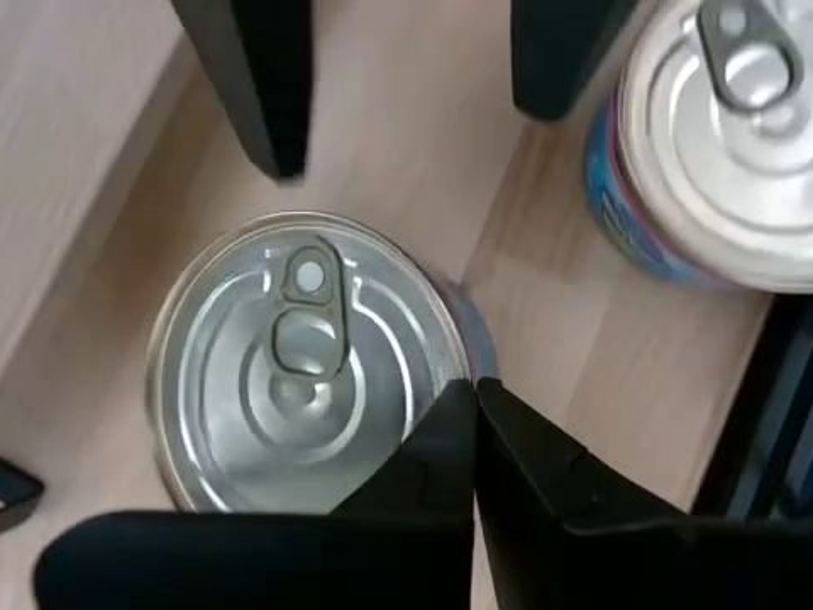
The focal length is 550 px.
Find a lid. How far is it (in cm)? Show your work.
Pixel: (309, 349)
Edges: (169, 486), (397, 249)
Apparent size = sqrt((397 - 169)**2 + (486 - 249)**2) = 329 px
True size ~ 7.0 cm
Depth = focal length * true size / apparent size = 550 * 7.0 / 329 = 11.7 cm
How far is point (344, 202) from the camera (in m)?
0.170
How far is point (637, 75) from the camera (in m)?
0.132
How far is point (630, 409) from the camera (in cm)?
16.6
